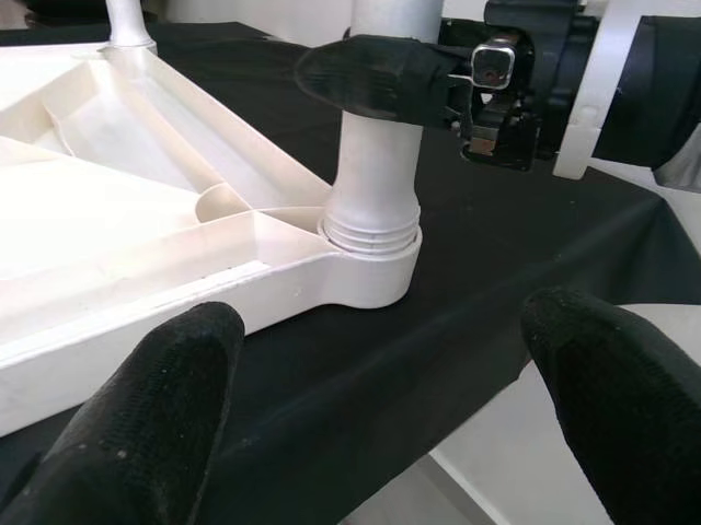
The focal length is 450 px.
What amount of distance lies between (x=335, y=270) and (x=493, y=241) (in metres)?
0.152

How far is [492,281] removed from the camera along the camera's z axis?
28.7cm

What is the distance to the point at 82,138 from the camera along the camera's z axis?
33.2 centimetres

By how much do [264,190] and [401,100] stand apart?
0.518ft

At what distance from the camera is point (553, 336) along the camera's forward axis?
3.41 inches

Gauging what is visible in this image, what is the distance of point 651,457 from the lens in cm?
6.4

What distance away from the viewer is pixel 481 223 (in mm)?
347

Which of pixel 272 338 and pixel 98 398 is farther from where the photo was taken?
pixel 272 338

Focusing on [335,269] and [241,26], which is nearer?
[335,269]

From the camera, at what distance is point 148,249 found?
0.679ft

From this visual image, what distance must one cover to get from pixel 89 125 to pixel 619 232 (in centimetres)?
44.9

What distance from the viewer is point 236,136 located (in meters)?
0.340

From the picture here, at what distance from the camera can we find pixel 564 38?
14.4cm

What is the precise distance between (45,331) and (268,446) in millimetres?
101

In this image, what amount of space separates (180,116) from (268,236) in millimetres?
216

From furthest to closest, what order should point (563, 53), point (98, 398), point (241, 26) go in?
point (241, 26) > point (563, 53) > point (98, 398)

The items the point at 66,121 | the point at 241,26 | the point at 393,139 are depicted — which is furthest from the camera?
the point at 241,26

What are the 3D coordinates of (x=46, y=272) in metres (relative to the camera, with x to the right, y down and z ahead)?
(-0.127, 0.005, 0.185)

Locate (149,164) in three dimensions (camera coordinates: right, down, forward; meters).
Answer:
(-0.143, -0.068, 0.313)

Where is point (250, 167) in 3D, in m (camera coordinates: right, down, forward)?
(-0.075, -0.068, 0.326)

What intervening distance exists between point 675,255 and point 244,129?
1.372ft

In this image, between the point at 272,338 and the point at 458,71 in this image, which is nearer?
the point at 458,71

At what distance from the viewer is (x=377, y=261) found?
0.763 feet
